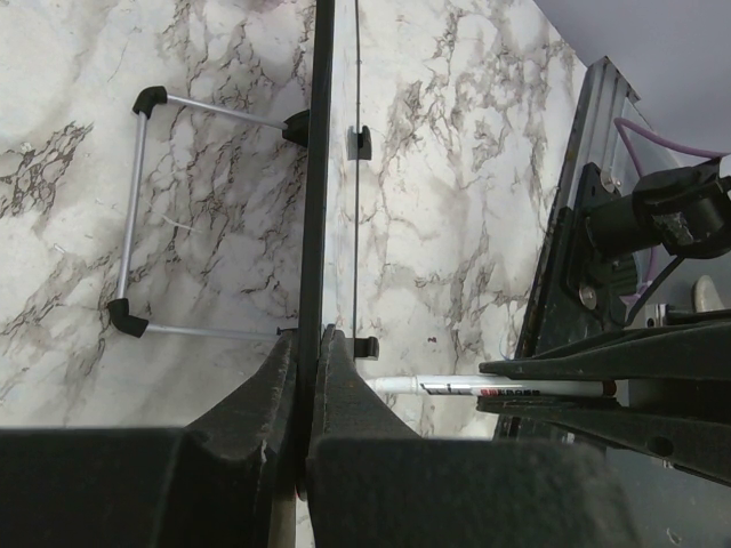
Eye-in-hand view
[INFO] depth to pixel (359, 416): 86 millimetres
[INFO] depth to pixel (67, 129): 273 millimetres
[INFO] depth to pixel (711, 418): 197 millimetres
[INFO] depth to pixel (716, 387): 198 millimetres
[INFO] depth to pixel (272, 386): 100 millimetres
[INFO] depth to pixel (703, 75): 715 millimetres
